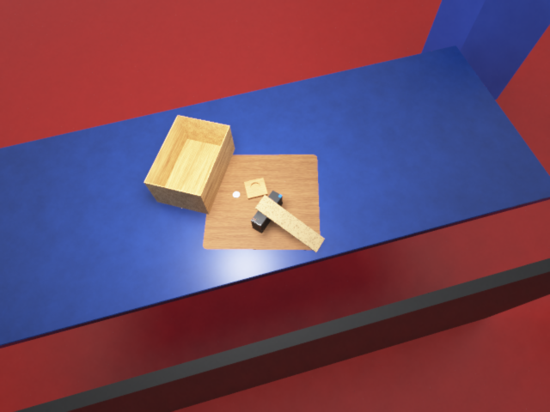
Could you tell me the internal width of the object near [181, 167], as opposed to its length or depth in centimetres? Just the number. 17.3
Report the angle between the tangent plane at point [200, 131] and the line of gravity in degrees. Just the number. 0
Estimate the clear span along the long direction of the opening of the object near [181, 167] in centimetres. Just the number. 25.4
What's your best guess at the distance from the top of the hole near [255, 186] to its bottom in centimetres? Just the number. 0.6
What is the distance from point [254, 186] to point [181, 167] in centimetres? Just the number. 25.9
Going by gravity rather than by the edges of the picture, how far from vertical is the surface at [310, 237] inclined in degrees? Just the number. 71
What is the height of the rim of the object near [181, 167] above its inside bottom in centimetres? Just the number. 12.1
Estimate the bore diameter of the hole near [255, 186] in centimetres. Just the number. 3.1
